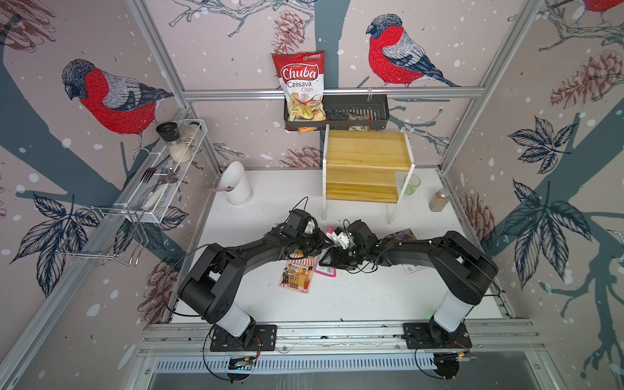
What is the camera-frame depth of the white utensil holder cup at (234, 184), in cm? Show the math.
Actual size ~ 19.1 cm
Edge pixels: (226, 163), (241, 204)
Size in pixels = sqrt((241 - 226)**2 + (204 - 163)**2) = 44 px
Focal length ~ 240 px
Distance from the camera = focal length * actual size / size in pixels = 240 * 19.1 / 44 = 104.2 cm
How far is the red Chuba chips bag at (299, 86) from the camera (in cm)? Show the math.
Actual size ~ 23.6 cm
Edge pixels: (297, 52), (301, 121)
Size in pixels = sqrt((301 - 297)**2 + (121 - 52)**2) = 69 px
Distance from the camera = focal length * actual size / size in pixels = 240 * 23.6 / 69 = 82.1 cm
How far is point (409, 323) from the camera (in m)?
0.766
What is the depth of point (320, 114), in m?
0.897
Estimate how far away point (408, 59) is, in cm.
88.8
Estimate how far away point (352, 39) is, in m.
0.845
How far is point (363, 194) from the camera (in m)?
0.923
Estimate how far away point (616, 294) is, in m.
0.551
